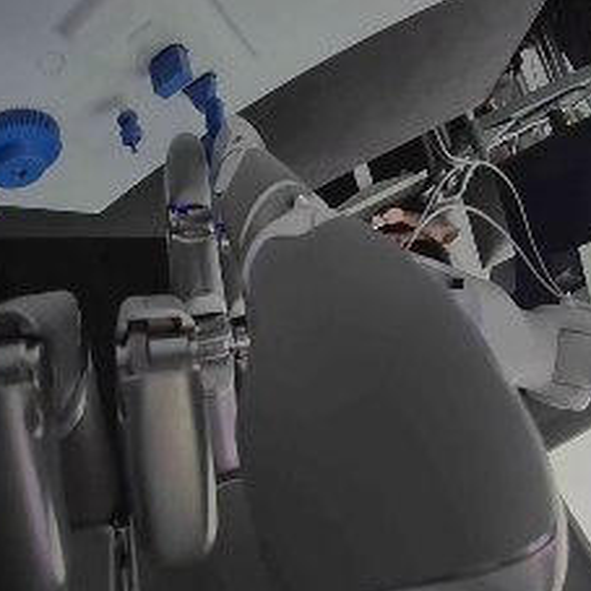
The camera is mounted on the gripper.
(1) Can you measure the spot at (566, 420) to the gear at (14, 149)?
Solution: Approx. 294.8 centimetres
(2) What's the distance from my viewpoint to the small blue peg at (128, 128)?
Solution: Approx. 20.1 centimetres
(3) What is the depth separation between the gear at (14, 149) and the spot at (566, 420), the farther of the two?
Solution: Approx. 186.9 centimetres
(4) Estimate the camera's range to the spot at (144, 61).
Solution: Approx. 17.7 centimetres
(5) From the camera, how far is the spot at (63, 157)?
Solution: Approx. 22.4 centimetres
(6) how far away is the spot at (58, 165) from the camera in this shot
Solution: Approx. 22.9 centimetres
